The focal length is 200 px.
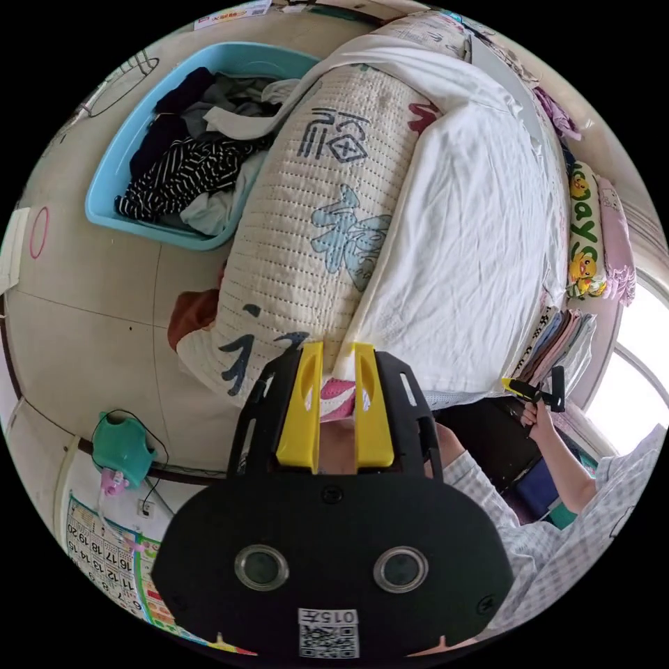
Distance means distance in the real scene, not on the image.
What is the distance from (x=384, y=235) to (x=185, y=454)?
1.22 metres

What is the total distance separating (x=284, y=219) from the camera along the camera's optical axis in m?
0.14

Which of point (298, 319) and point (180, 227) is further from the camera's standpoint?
point (180, 227)

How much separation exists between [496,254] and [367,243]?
21.8 centimetres

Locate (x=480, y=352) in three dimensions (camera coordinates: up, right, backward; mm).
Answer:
(-18, 244, -282)

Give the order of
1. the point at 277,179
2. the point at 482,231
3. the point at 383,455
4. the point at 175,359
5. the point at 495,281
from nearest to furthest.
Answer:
the point at 383,455 < the point at 277,179 < the point at 482,231 < the point at 495,281 < the point at 175,359

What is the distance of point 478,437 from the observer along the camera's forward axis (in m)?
1.01

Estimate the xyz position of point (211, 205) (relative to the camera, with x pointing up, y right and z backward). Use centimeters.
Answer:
(28.8, -26.9, -30.3)

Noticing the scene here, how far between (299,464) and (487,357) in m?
0.38

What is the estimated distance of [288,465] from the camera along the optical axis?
0.06m

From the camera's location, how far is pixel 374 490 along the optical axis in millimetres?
47

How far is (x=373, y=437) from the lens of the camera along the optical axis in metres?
0.07

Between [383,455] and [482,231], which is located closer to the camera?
[383,455]

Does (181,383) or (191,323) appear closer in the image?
(191,323)

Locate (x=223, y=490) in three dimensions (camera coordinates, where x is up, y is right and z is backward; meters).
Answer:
(-0.046, -0.035, -0.044)

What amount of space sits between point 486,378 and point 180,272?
849 mm

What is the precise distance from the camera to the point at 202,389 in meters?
0.65

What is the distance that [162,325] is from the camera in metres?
0.49

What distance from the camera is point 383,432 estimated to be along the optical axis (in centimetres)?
6.9

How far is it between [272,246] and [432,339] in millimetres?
196

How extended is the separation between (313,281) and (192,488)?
4.124 feet

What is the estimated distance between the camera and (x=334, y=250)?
15.1 centimetres

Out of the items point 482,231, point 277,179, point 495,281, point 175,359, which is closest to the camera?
point 277,179
